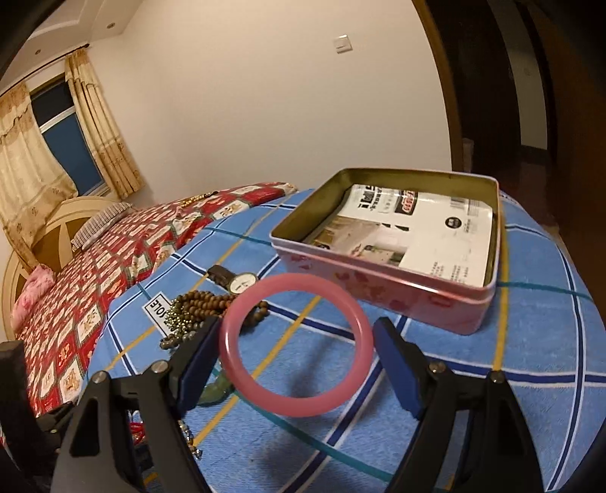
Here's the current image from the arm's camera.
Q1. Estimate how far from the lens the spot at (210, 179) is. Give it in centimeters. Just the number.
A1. 193.2

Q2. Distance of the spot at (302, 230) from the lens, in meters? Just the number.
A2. 0.257

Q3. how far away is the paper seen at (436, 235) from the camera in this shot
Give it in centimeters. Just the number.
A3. 19.7

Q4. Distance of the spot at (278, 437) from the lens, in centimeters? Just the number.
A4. 11.4

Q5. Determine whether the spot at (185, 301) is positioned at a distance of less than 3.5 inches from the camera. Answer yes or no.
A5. no

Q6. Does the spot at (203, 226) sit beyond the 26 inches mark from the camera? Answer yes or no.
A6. no

